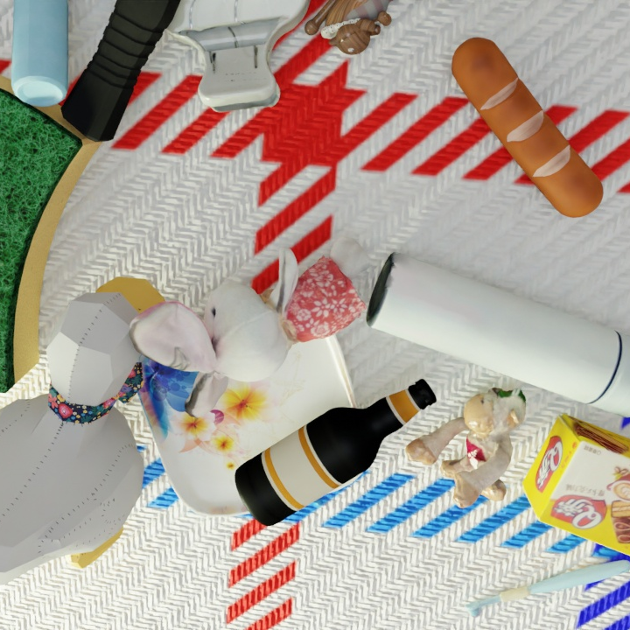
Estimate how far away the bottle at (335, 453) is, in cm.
67.9
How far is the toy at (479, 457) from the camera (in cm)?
67.9
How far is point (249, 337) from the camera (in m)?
0.591
